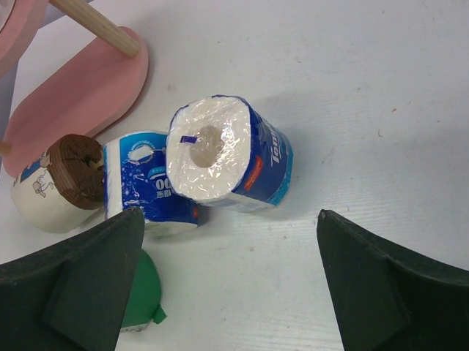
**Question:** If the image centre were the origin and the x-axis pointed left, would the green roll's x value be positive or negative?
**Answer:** positive

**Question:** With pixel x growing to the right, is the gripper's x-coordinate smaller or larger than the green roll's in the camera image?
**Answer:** larger

